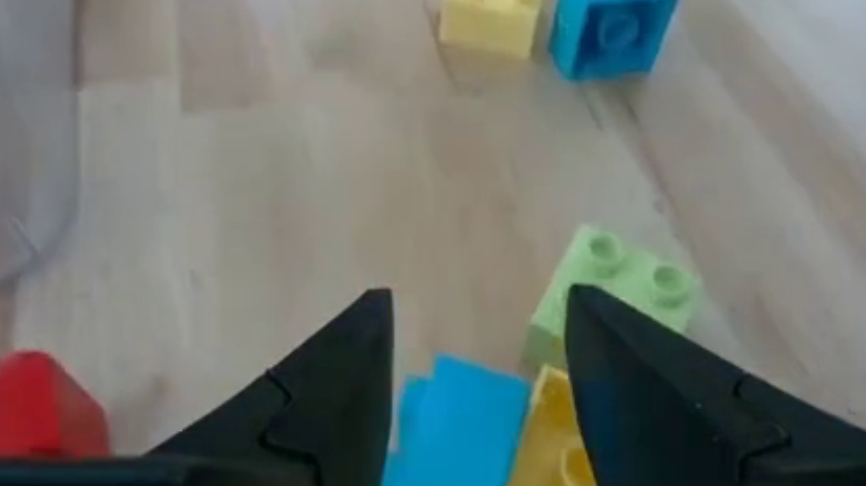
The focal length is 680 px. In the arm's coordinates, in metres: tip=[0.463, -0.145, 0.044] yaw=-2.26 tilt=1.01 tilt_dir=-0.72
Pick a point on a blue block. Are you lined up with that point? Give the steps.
Blue block: pixel (449, 455)
Going straight down, the gripper lands at: (469, 381)
Gap right in the picture ≈ -0.004 m
Gap up in the picture ≈ -0.014 m
Picture right, in the arm's axes = (cos(yaw), sin(yaw)) = (cos(-2.26), sin(-2.26)) = (-0.636, -0.772)
Picture up, in the arm's axes = (-sin(yaw), cos(yaw)) = (0.772, -0.636)
Move = gap right × picture right + gap up × picture up = -0.004 × (-0.636, -0.772) + (-0.014) × (0.772, -0.636) = (-0.008, 0.012) m
Goal = tip + move = (0.463, -0.145) + (-0.008, 0.012) = (0.455, -0.133) m
Length of the move = √((-0.008)² + 0.012²) = 0.014 m
Lined up (within 0.02 m)? 0.014 < 0.02, so yes
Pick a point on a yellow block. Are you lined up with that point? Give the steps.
Yellow block: pixel (554, 480)
Going straight down, the gripper lands at: (469, 381)
Gap right in the picture ≈ 0.017 m
Gap up in the picture ≈ -0.016 m
Picture right, in the arm's axes = (cos(yaw), sin(yaw)) = (cos(-2.26), sin(-2.26)) = (-0.636, -0.772)
Picture up, in the arm's axes = (-sin(yaw), cos(yaw)) = (0.772, -0.636)
Move = gap right × picture right + gap up × picture up = 0.017 × (-0.636, -0.772) + (-0.016) × (0.772, -0.636) = (-0.023, -0.003) m
Goal = tip + move = (0.463, -0.145) + (-0.023, -0.003) = (0.440, -0.148) m
Length of the move = √((-0.023)² + (-0.003)²) = 0.023 m
Lined up (within 0.02 m)? 0.023 ≥ 0.02, so no
